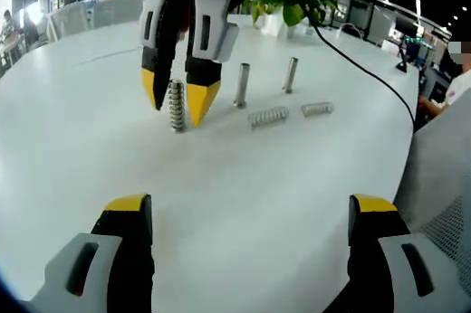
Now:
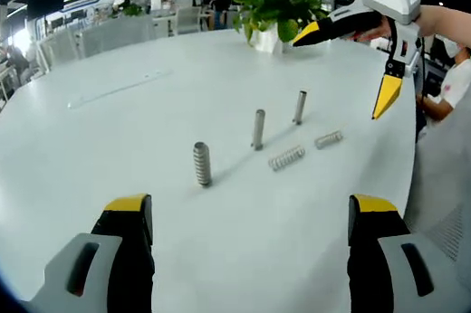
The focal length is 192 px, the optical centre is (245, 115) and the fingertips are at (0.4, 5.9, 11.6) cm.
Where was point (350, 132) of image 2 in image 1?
[342, 107]
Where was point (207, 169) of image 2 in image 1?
[183, 113]
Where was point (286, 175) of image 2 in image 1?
[267, 134]
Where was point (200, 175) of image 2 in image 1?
[175, 116]
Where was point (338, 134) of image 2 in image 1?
[328, 105]
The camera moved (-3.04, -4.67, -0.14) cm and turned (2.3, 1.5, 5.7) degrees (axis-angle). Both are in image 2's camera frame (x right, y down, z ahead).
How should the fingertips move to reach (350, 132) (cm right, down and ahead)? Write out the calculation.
Match in image 1: (342, 107)
Lens distortion: too large to triangulate
Depth by eye ≈ 30.2 cm
Right of the camera ≈ 18.6 cm
Down from the camera ≈ 3.0 cm
From the fingertips = (right, down, depth) - fingertips = (18.6, 3.0, 30.2) - (0.4, 5.9, 11.6) = (18.2, -2.9, 18.6) cm
Would closing now pinch that exact spot? no
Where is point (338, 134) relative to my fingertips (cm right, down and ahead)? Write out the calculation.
Match in image 1: (328, 105)
Lens distortion: too large to triangulate
Depth by eye ≈ 27.7 cm
Right of the camera ≈ 14.6 cm
Down from the camera ≈ 2.9 cm
From the fingertips = (right, down, depth) - fingertips = (14.6, 2.9, 27.7) - (0.4, 5.9, 11.6) = (14.2, -3.0, 16.1) cm
Would closing now pinch that exact spot? no
